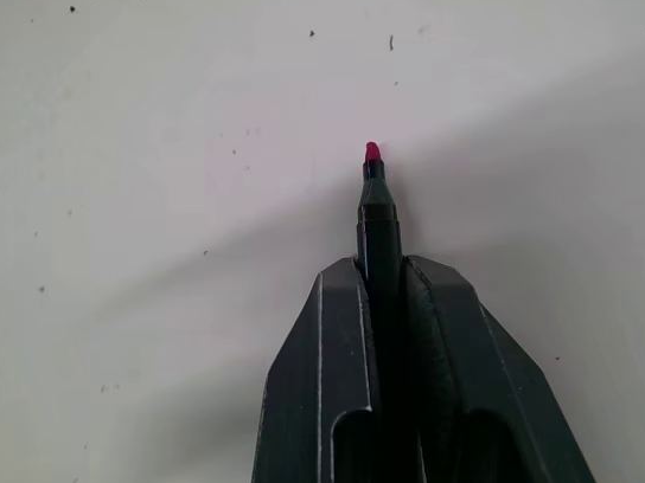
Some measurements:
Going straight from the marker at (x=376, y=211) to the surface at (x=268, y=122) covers 4 cm.
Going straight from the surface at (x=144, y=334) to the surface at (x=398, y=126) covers 8 cm.
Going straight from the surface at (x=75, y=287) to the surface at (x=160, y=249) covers 2 cm.
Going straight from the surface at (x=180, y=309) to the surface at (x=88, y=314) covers 2 cm.
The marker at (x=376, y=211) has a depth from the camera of 9 cm.
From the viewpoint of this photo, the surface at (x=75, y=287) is 11 cm away.
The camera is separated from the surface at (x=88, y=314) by 11 cm.
